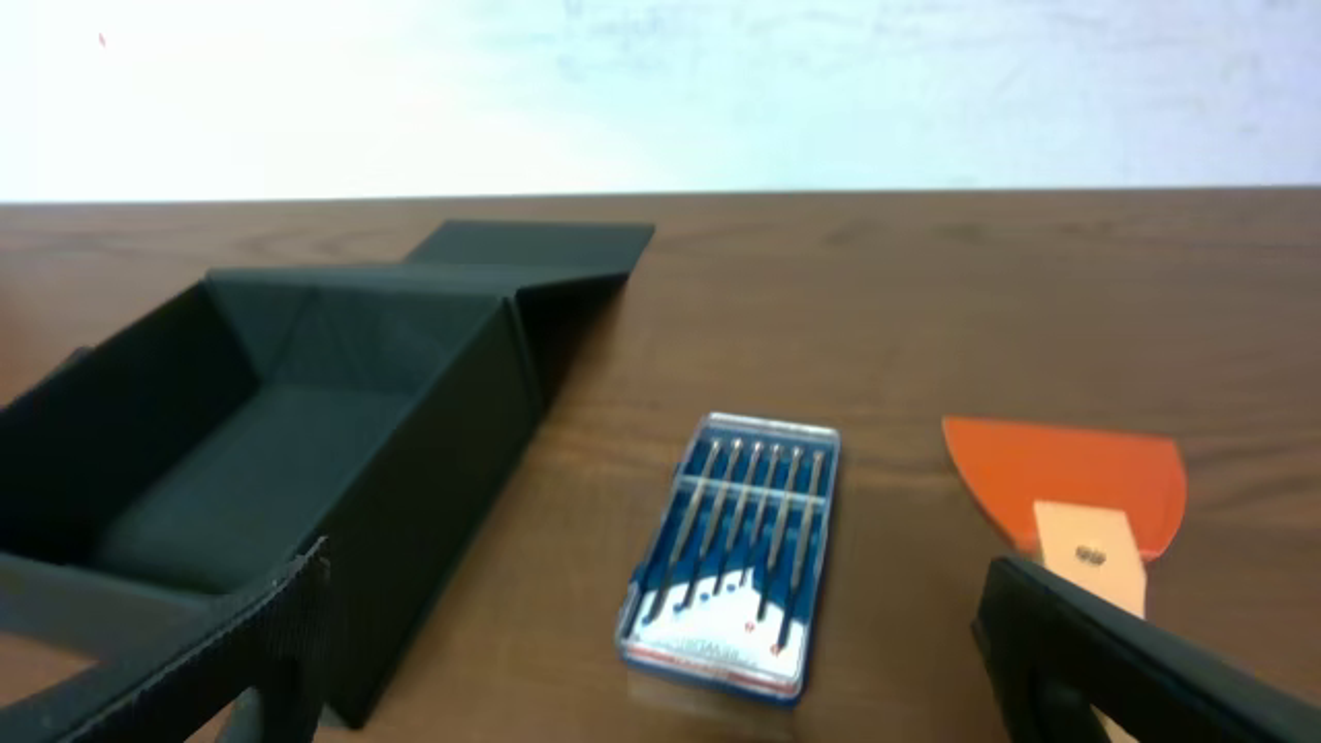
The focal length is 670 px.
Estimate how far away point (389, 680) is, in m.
0.261
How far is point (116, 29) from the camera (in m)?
0.633
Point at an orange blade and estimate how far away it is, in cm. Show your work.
Position in the image: (1024, 463)
Edge pixels: (967, 482), (1185, 502)
Apparent span = sqrt((1185 - 967)**2 + (502 - 482)**2) = 219 px
Real span ~ 9.0 cm
Depth = focal length * real span / apparent span = 670 * 9.0 / 219 = 27.5 cm
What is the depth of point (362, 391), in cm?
40.3
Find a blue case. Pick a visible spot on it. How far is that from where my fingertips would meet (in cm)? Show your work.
Where the fingertips would meet: pixel (652, 614), depth ~ 9.5 cm
Blue case: pixel (723, 636), depth ~ 25.9 cm
Ahead = object depth - fingertip depth = 25.9 - 9.5 = 16.4 cm
Right of the fingertips ~ 2.7 cm
Down from the fingertips ~ 6.9 cm
Straight-line distance = sqrt(ahead**2 + right**2 + down**2) = sqrt(16.4**2 + 2.7**2 + 6.9**2) = 18.0 cm
